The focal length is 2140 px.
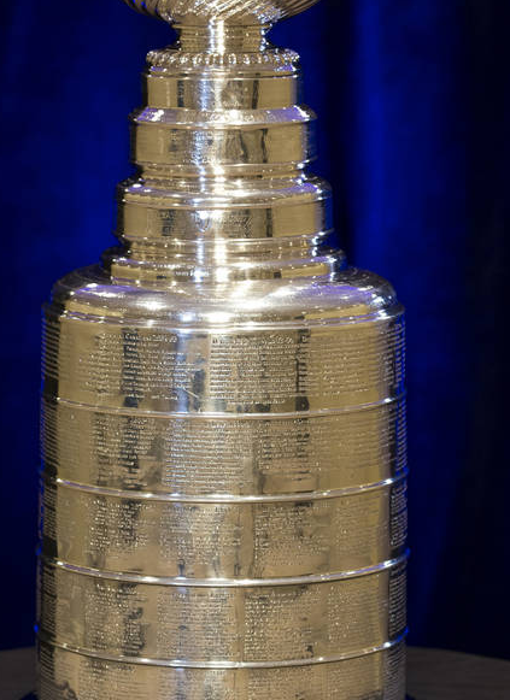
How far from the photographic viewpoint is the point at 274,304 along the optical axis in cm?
229

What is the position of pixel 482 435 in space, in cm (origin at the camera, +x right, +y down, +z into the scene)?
(35, 13, 331)

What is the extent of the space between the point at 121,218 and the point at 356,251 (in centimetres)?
93

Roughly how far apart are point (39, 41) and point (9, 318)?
1.41 ft

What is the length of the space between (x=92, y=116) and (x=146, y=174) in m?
0.93

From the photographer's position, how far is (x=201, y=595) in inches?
90.0

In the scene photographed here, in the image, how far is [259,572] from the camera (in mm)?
2291

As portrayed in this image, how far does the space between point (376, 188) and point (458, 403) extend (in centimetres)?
36

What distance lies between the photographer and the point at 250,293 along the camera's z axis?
7.57 ft

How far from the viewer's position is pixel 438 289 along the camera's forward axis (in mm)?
3291

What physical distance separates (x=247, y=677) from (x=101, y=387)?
35 cm

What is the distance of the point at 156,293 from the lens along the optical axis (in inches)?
91.3

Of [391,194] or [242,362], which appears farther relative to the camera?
[391,194]

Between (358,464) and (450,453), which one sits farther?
(450,453)

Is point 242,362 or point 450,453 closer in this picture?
point 242,362

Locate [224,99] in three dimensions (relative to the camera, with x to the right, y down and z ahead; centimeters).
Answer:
(-3, -28, 236)

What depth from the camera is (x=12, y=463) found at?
3.37 meters

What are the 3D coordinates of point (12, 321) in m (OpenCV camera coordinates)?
(-0.38, -0.05, 3.35)

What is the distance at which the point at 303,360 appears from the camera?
2.29 m

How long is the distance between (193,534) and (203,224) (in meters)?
0.34

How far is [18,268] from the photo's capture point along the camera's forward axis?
3.33m
